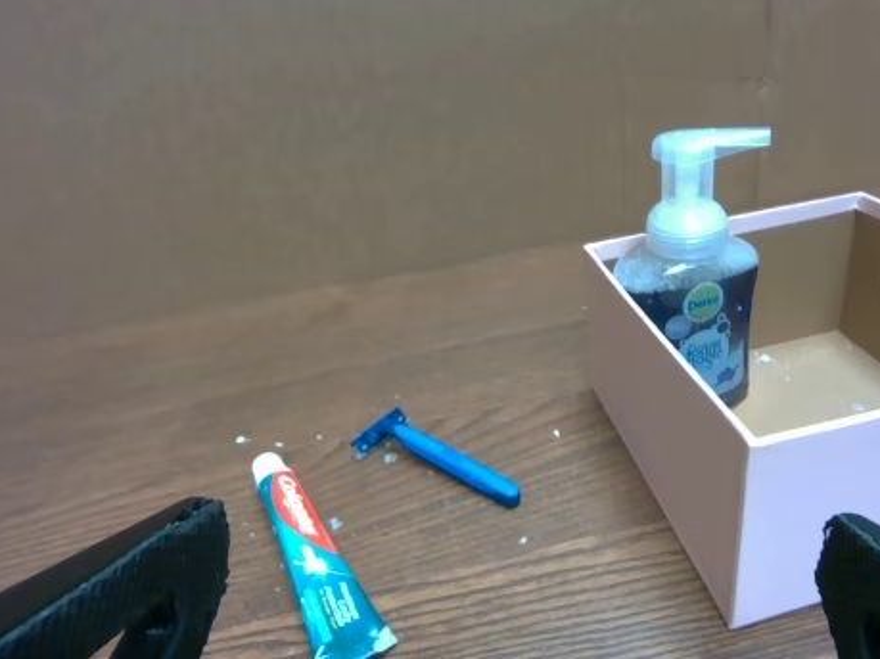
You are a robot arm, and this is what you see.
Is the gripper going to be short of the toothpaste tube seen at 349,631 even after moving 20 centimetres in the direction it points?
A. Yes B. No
B
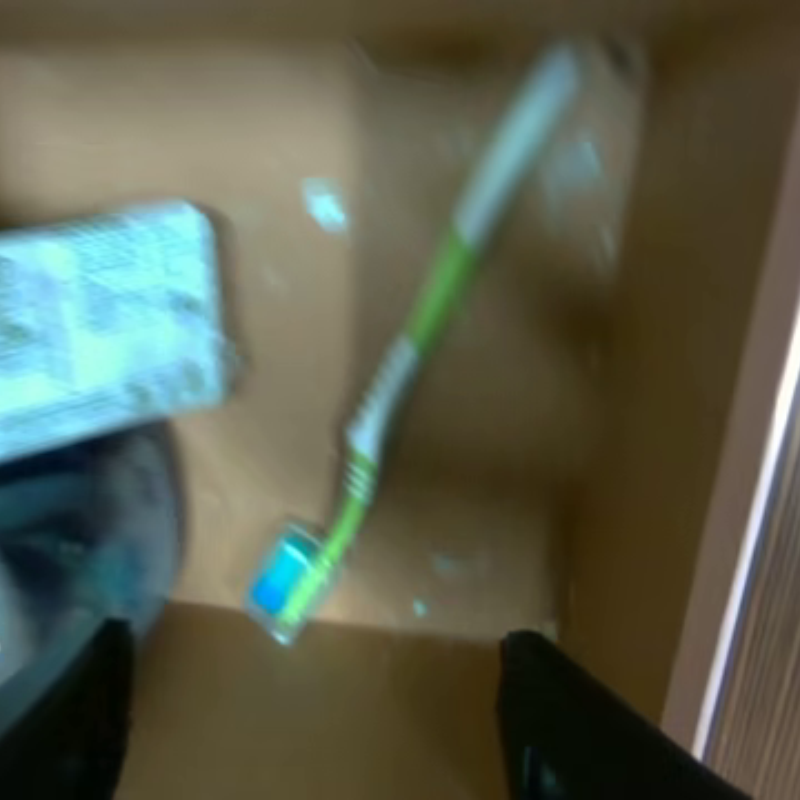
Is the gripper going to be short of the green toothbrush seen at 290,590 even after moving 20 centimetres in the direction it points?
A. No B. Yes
A
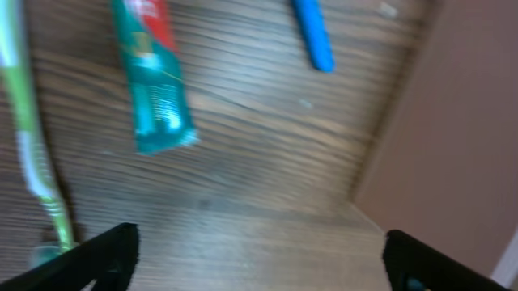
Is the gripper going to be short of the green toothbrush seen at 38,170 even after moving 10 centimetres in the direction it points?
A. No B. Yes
A
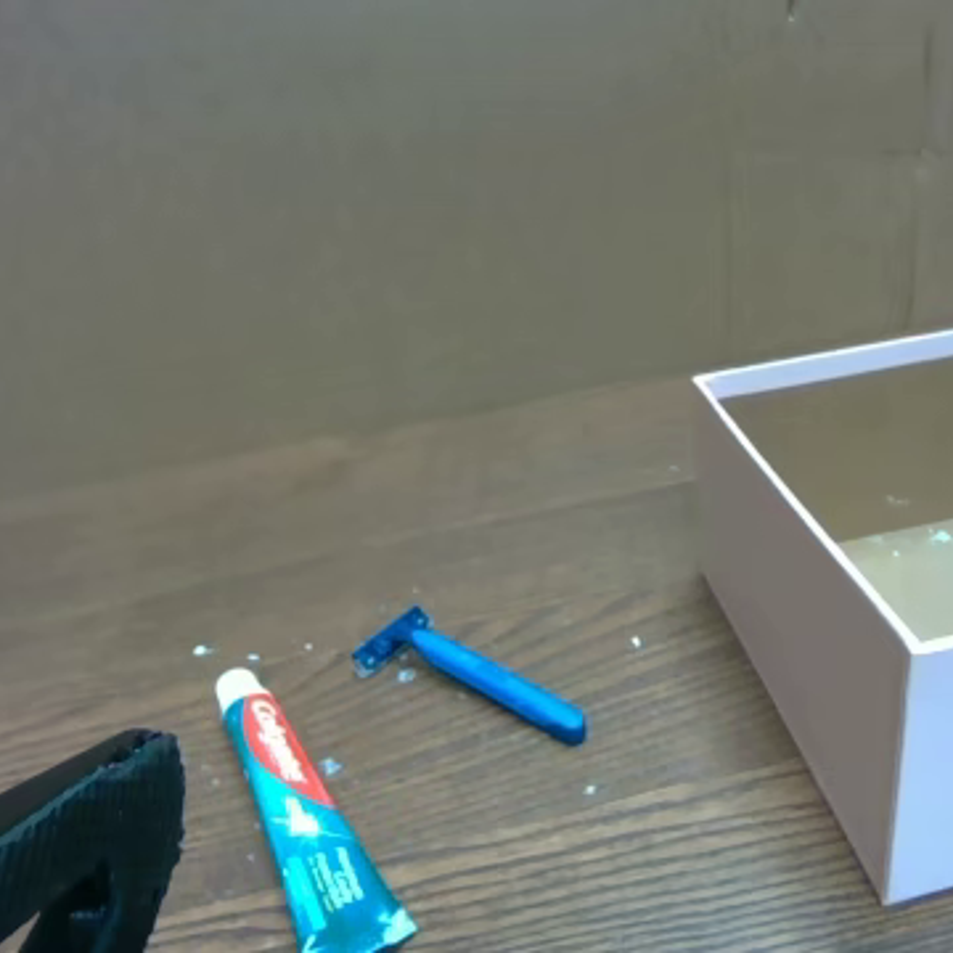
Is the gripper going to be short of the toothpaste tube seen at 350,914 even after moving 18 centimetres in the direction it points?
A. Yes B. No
B
